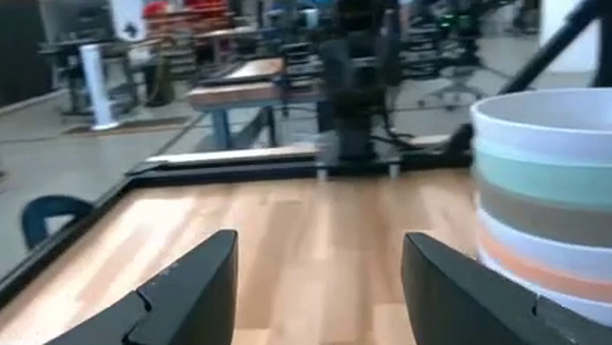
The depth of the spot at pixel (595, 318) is 27.6 cm.
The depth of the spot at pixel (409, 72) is 58.3 cm.
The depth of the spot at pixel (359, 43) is 57.3 cm.
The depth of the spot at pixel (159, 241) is 59.8 cm.
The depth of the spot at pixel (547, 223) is 27.2 cm.
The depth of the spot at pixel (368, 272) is 49.2 cm.
